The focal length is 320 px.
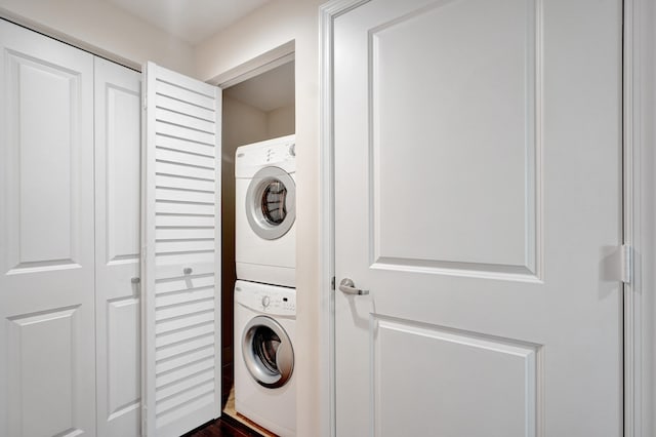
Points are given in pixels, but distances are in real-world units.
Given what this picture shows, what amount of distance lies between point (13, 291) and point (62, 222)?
0.33m

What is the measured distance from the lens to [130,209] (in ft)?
5.56

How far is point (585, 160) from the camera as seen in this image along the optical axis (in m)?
0.85

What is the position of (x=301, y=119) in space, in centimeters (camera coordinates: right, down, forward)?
(-12, -45, 148)

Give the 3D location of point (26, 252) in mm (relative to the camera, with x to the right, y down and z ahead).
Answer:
(-1270, 145, 1359)

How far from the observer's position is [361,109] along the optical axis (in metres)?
1.25

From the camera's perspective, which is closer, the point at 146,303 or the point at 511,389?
the point at 511,389

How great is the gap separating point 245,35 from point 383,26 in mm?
860

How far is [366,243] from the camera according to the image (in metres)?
1.24

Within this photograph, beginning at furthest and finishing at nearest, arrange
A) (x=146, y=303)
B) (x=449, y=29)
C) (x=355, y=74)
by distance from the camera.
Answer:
(x=146, y=303), (x=355, y=74), (x=449, y=29)

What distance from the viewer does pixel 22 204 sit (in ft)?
4.42

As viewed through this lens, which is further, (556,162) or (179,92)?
(179,92)

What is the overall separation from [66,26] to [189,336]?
160 centimetres

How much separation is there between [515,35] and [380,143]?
1.66ft

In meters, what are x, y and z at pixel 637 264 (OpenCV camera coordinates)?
(0.75, 0.11, 0.79)

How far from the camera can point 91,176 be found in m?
1.55

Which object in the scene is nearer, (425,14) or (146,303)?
(425,14)

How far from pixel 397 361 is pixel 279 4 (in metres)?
1.67

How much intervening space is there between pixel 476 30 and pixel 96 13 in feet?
5.55

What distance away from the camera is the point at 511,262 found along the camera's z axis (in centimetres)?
95

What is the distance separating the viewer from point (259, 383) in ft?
5.88

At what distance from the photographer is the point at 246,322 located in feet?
6.10

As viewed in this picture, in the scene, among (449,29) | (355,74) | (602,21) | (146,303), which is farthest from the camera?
(146,303)
